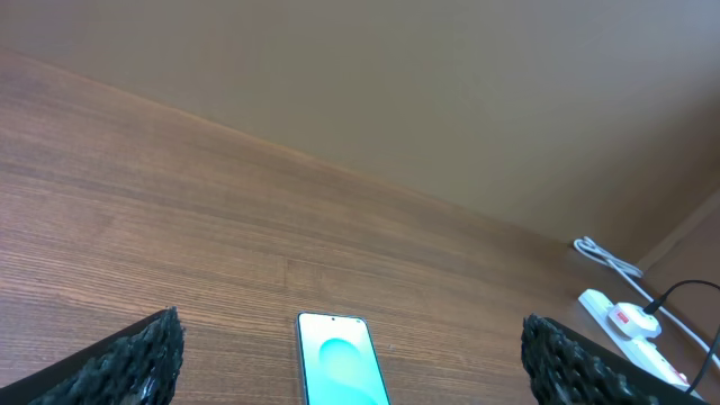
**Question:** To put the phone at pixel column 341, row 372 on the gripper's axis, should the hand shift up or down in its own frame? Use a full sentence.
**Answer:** In the tool frame, the vertical direction toward the phone at pixel column 341, row 372 is down.

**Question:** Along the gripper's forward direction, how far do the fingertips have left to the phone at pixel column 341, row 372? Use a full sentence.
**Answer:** Counting only the direction the gripper points, the phone at pixel column 341, row 372 is ahead of the jaw tips by 13.2 cm.

